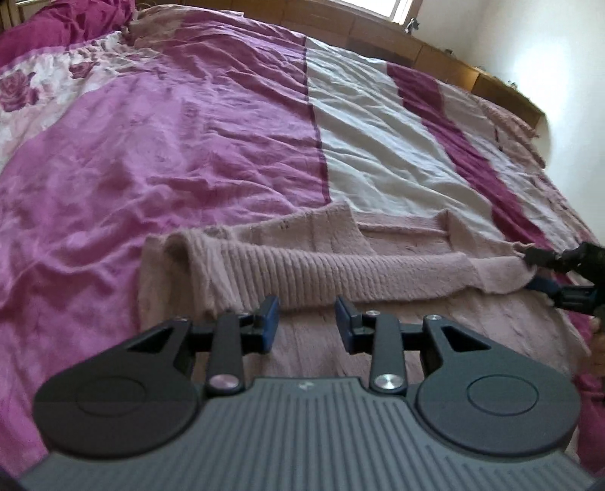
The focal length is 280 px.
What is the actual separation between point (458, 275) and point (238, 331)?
19.6 cm

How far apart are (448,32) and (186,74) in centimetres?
289.2

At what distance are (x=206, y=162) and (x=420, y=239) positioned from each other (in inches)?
9.79

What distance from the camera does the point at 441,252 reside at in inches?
11.28

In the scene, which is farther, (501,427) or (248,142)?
(248,142)

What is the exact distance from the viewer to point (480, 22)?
1.94 m

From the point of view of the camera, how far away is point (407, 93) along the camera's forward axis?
2.382 feet

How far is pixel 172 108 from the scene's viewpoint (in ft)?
1.18

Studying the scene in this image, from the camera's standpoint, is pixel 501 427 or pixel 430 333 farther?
pixel 430 333

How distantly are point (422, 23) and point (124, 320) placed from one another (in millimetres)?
3062

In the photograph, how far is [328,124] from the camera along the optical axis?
1.457 ft

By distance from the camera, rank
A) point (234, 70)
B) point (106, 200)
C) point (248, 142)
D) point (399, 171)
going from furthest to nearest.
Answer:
point (234, 70) > point (399, 171) > point (248, 142) > point (106, 200)

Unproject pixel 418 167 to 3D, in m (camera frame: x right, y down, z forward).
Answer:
(0.176, -0.103, 0.411)

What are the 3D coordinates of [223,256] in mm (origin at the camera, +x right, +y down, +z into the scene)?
(-50, 15, 165)

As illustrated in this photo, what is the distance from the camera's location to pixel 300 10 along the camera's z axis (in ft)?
5.23

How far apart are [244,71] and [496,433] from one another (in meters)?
0.67

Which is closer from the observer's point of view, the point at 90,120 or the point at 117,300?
the point at 117,300

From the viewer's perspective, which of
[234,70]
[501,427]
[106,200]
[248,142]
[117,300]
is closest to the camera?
[501,427]

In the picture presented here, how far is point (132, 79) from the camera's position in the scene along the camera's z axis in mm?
418

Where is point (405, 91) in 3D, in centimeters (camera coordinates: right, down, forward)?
(29.5, -41.9, 72.9)

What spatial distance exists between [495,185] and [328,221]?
467 millimetres

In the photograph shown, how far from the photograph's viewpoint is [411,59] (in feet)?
6.33

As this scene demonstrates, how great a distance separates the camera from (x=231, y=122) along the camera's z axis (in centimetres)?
37.3
